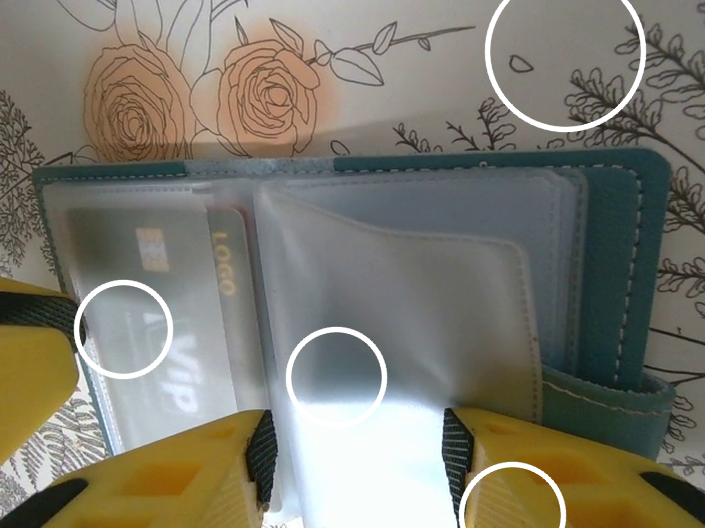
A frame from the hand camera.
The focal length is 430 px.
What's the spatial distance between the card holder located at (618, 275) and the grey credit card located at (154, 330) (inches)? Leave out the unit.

4.2

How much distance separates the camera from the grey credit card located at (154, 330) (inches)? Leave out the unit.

4.4

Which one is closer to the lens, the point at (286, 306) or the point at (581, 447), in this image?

point at (581, 447)

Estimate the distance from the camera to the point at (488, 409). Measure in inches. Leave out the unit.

3.3

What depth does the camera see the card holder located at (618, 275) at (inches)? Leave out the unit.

2.9

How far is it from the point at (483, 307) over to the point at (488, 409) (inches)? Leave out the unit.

0.9

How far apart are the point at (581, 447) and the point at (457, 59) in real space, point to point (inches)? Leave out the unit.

2.8

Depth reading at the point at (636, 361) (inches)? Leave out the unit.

3.0

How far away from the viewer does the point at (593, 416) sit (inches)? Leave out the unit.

3.0

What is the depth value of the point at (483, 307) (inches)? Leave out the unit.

3.1

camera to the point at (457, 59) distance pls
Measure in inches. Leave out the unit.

3.0

